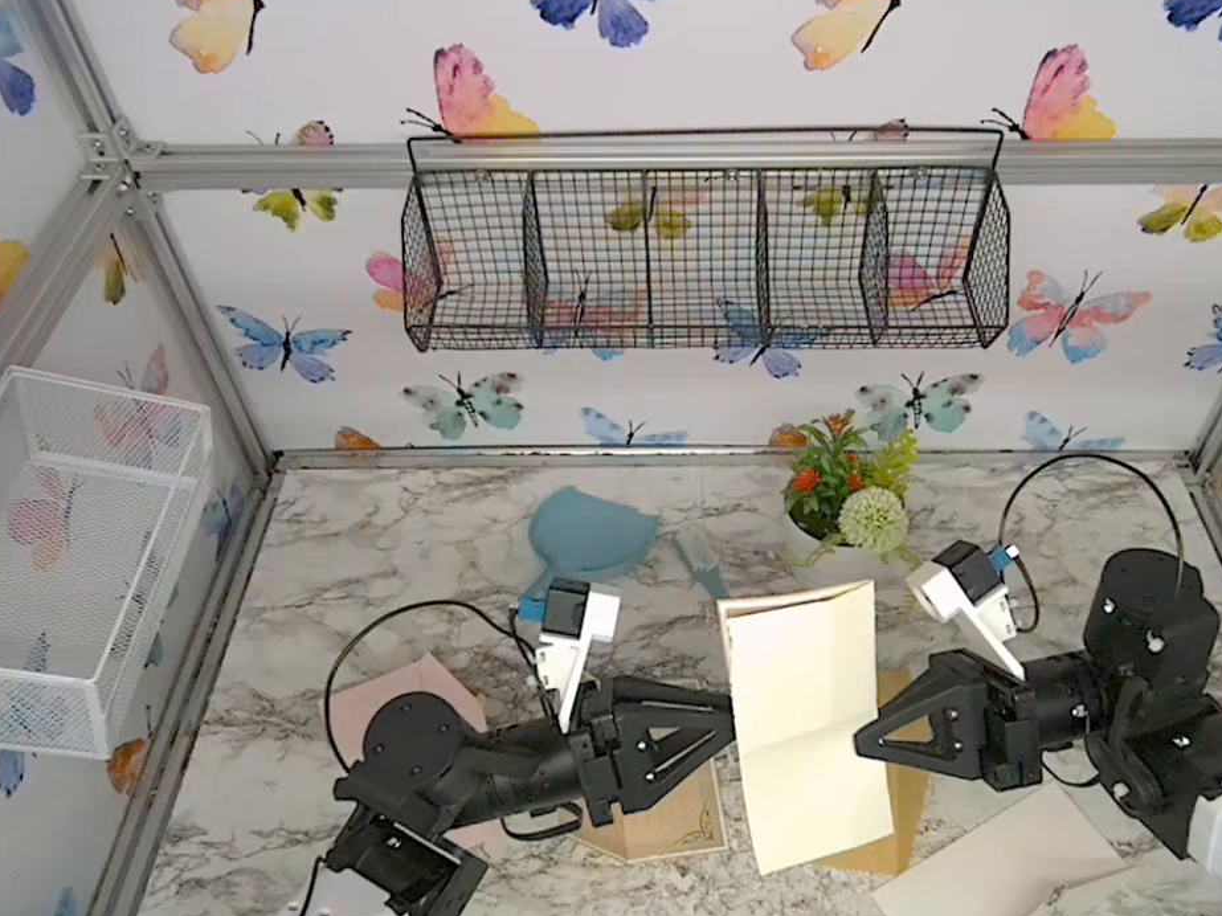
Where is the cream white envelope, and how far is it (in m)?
(952, 910), 0.882 m
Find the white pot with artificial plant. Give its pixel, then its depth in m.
(846, 486), 0.998 m
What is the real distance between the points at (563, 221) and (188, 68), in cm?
35.6
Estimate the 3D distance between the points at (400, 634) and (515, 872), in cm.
30.8
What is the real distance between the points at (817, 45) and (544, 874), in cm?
79.1
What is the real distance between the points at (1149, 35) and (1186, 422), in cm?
48.9
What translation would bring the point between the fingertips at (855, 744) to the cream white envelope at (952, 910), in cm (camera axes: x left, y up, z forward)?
-12.7, -19.2, 24.1
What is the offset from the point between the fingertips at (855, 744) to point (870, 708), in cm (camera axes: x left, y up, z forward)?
-0.8, 2.4, -1.0
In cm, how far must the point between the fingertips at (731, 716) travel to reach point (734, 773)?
4.1
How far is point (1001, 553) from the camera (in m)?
0.634
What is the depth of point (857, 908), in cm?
88.8
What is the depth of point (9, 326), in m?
0.788
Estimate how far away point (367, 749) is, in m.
0.568
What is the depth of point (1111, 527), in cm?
117.0
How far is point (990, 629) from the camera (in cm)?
62.4
